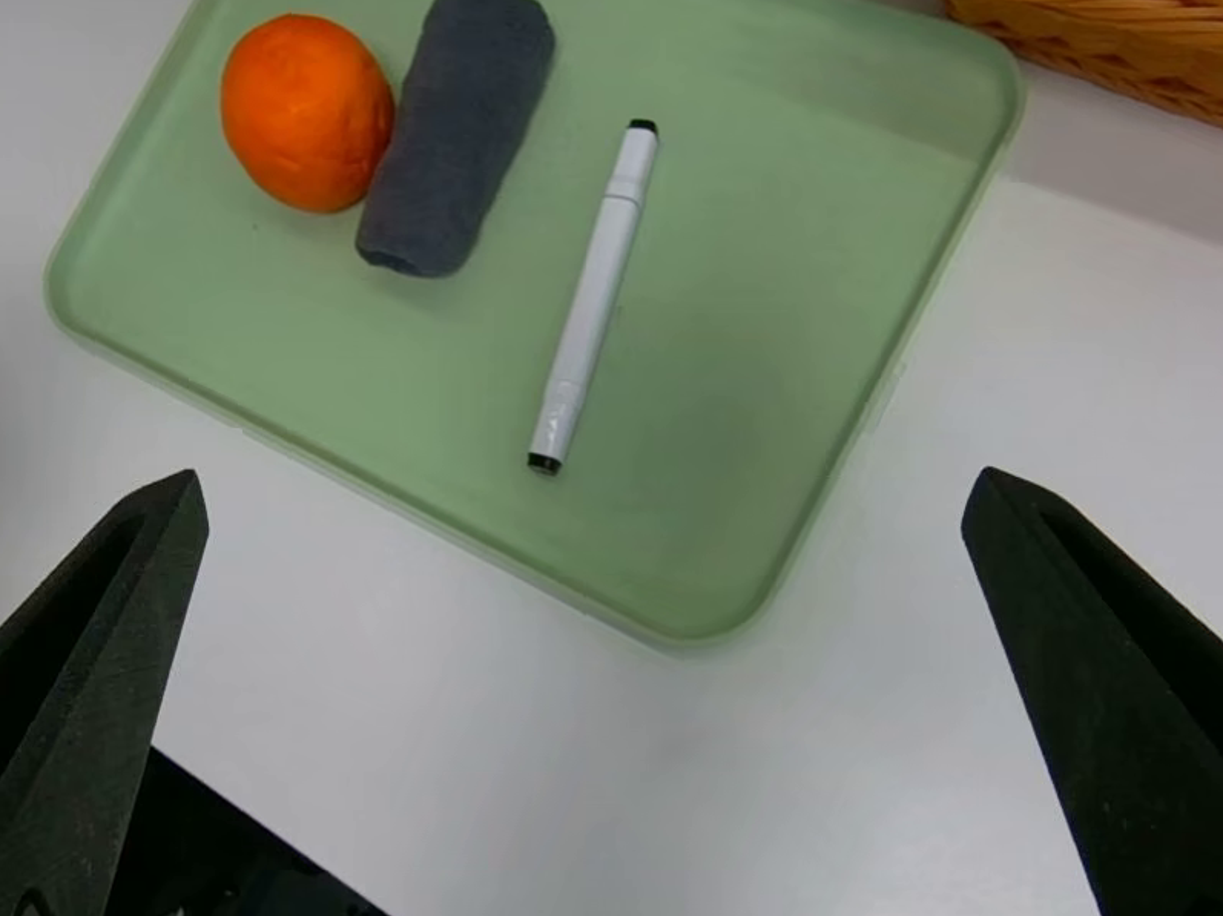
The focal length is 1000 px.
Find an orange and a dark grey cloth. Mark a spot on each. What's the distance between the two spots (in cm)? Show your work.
Orange: pixel (307, 95), depth ≈ 39.2 cm
Dark grey cloth: pixel (470, 91), depth ≈ 39.7 cm
Difference across the image ≈ 6.4 cm
Depth difference = 39.7 − 39.2 = 0.5 cm
Total distance = √(difference across the image² + depth difference²) = √(6.4² + 0.5²) = 6.4 cm
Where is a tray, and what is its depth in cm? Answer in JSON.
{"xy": [832, 103], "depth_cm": 40.2}
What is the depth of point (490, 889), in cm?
38.2
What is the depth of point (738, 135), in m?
0.411
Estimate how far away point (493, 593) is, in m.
0.405
